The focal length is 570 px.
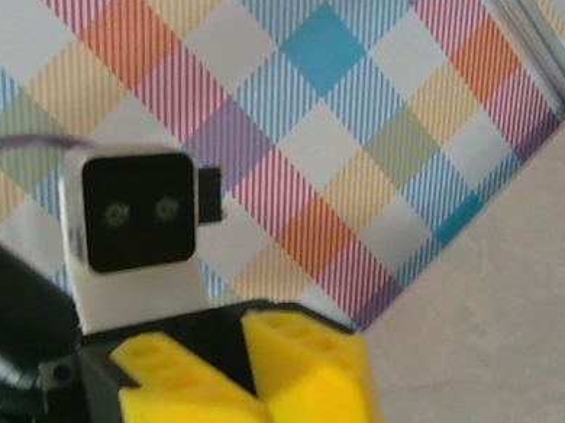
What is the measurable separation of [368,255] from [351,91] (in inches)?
9.01

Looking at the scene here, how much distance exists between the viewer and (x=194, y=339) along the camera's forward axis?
0.647 ft

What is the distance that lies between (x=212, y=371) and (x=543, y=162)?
0.730m

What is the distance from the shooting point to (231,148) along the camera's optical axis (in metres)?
0.737

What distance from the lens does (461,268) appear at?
0.720 meters

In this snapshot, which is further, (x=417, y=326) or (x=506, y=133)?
(x=506, y=133)

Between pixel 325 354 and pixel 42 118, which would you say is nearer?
pixel 325 354

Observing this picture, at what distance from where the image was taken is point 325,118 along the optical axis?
77.2 centimetres

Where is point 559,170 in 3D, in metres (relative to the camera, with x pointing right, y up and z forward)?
(0.347, 0.051, 0.737)

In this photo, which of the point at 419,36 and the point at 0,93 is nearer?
the point at 0,93

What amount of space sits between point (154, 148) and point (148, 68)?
0.527 m

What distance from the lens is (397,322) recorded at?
72.5 centimetres

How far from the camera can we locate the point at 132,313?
0.654 feet

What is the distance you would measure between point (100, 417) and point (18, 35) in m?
0.606

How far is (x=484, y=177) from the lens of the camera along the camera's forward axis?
34.13 inches

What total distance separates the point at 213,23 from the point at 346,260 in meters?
0.361

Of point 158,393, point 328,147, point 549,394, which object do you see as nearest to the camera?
point 158,393

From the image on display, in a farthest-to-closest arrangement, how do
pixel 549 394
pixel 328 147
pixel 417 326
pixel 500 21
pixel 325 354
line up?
pixel 500 21, pixel 328 147, pixel 417 326, pixel 549 394, pixel 325 354

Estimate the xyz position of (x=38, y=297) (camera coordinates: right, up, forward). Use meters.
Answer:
(-0.109, -0.038, 0.246)

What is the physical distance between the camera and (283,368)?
0.173 meters

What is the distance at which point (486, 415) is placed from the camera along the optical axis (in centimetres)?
53.1

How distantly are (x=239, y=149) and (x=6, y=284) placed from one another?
1.699 feet

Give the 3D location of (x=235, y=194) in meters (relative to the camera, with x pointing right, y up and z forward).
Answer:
(-0.062, 0.021, 0.746)
